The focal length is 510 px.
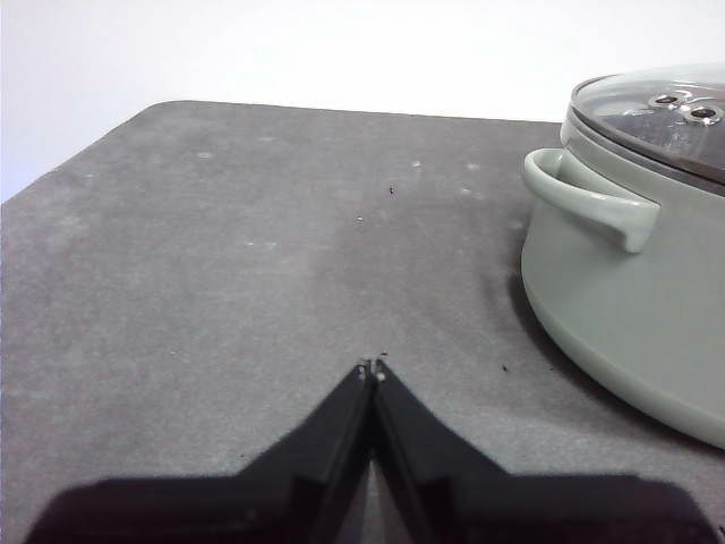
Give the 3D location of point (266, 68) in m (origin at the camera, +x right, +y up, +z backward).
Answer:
(-0.147, 0.289, -0.730)

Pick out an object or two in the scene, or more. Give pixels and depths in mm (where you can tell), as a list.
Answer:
- sage-green steamer (623, 307): 252 mm
- glass lid (663, 113)

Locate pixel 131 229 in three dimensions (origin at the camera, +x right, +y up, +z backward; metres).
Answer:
(-0.199, 0.036, -0.431)

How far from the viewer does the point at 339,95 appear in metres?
0.750

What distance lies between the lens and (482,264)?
16.03 inches

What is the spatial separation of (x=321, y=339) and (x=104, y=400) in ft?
0.405

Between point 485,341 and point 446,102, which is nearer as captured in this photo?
point 485,341

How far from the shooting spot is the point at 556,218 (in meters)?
0.285

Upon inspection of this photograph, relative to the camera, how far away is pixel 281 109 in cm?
74.0

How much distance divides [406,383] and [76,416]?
0.174 m

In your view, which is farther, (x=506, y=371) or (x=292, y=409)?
(x=506, y=371)

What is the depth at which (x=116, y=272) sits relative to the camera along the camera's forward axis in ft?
1.233

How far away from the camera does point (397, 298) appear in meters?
0.365

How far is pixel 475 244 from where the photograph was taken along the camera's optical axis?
43.3 cm

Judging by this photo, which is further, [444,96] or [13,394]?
[444,96]

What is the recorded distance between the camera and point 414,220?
0.466 m

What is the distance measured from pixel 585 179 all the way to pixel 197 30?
2.066ft

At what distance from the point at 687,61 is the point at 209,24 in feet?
2.172
